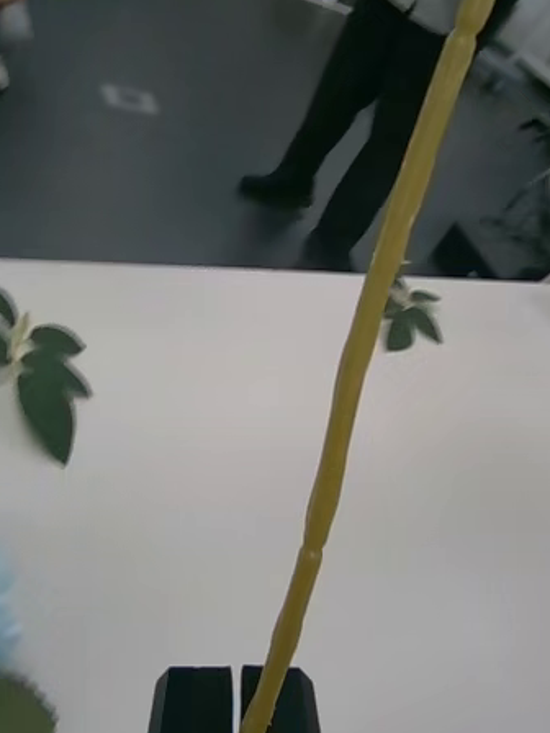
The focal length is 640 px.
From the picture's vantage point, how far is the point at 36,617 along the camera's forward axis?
14.38 inches

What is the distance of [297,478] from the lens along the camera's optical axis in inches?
20.90

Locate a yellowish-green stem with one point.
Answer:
[393,269]

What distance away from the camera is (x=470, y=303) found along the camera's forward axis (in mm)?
892

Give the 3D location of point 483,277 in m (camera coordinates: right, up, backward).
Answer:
(0.816, 0.351, -2.563)

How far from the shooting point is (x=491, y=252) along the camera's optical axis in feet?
8.62

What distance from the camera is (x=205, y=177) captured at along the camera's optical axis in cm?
243.4

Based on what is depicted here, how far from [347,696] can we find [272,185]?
2.20 metres

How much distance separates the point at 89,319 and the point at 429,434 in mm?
349

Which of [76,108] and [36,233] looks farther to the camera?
[76,108]

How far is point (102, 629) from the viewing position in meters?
0.38

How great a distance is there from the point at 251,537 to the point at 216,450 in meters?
0.08

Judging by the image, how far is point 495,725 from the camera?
1.491 ft

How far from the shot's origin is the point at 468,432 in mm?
683

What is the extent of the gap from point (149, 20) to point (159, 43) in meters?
0.25

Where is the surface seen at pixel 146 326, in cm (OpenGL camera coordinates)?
(-11.6, 3.6, -57.5)

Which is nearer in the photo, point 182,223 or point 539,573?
point 539,573
